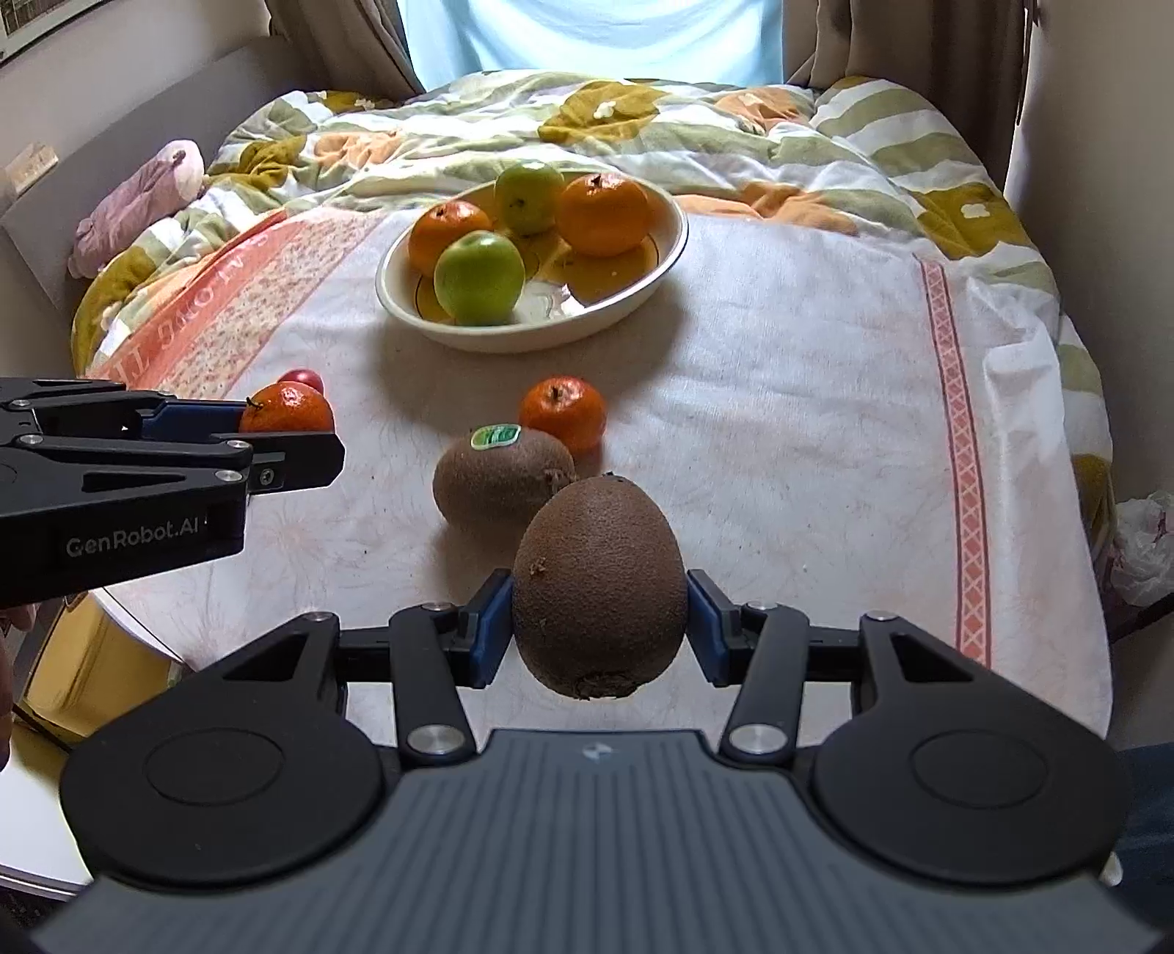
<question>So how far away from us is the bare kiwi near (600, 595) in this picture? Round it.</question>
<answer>About 12 cm</answer>
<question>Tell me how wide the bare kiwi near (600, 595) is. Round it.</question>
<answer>About 4 cm</answer>
